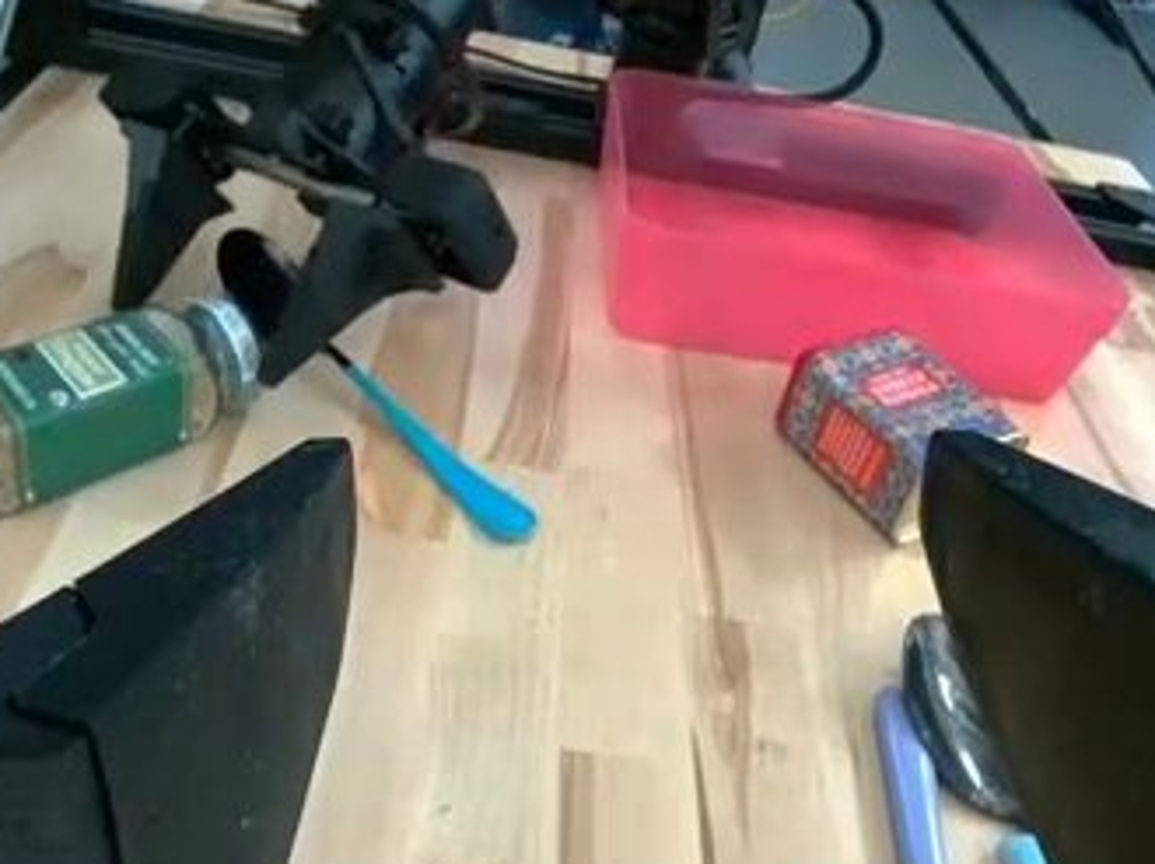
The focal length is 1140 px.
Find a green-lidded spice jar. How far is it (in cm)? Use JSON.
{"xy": [85, 400], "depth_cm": 38.5}
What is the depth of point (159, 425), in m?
0.413
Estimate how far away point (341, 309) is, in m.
0.430
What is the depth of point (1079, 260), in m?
0.583
